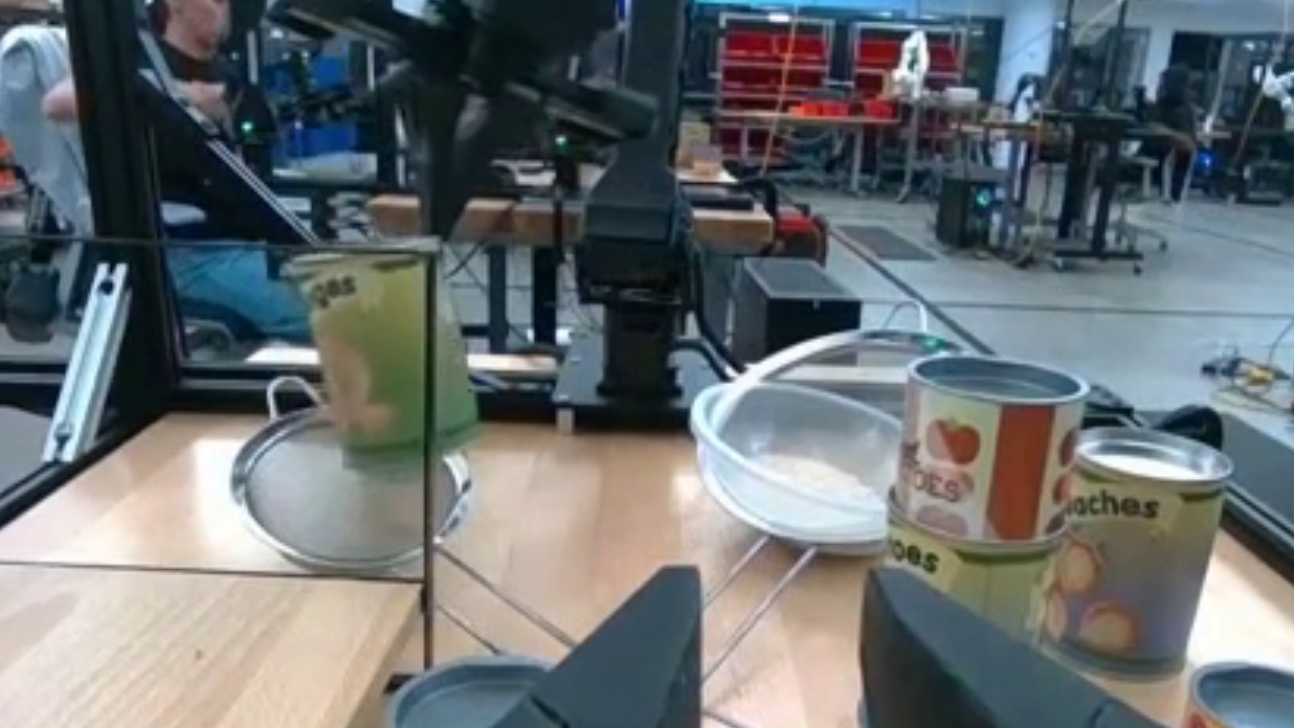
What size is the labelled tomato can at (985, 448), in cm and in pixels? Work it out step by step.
True span ≈ 5.9 cm
Edges: (905, 436), (1072, 461)
Span in pixels = sqrt((1072 - 905)^2 + (461 - 436)^2) = 169 px
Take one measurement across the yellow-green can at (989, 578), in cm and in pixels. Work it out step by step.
True span ≈ 6.1 cm
Edges: (888, 555), (1050, 592)
Span in pixels = sqrt((1050 - 888)^2 + (592 - 555)^2) = 166 px
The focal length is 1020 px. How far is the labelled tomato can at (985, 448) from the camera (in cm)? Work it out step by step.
Depth = focal length * true span / span in pixels = 1020 * 5.9 / 169 = 35.6 cm
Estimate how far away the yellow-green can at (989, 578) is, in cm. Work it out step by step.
Depth = focal length * true span / span in pixels = 1020 * 6.1 / 166 = 37.5 cm
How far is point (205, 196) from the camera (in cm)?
75.6
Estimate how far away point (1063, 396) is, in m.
0.368
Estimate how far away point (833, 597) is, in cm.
52.2
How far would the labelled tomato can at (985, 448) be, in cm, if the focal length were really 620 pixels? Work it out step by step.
Depth = focal length * true span / span in pixels = 620 * 5.9 / 169 = 21.6 cm
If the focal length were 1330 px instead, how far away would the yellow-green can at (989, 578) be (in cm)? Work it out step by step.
Depth = focal length * true span / span in pixels = 1330 * 6.1 / 166 = 48.9 cm
